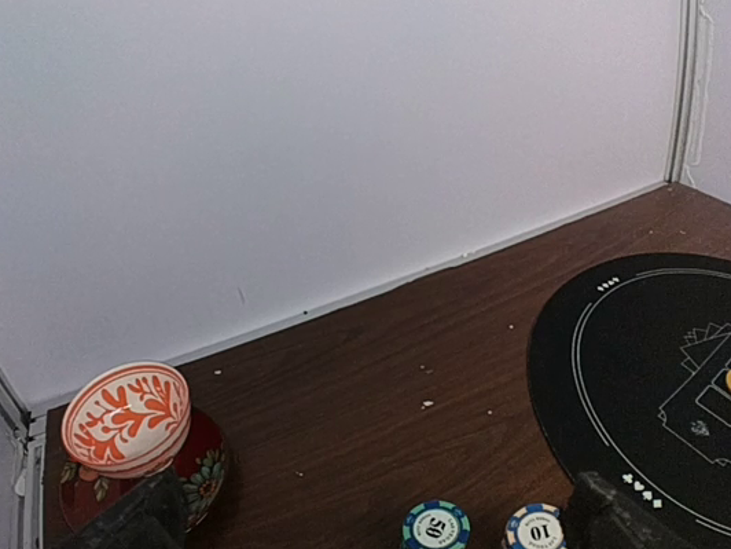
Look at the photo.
Input: How far off is the point at x=636, y=83 from whoever took this picture? In centimetres, please. A rough figure will do. Just the number.
Output: 66
Input: Work out how far the point at x=231, y=314 is from the camera's viewpoint. In centimetres, please. A rough figure will do. Just the number.
Output: 51
Input: Checking: how far is the point at x=290, y=328 from my camera right now? In centimetres, please. A rough figure will do. Just the number.
Output: 51
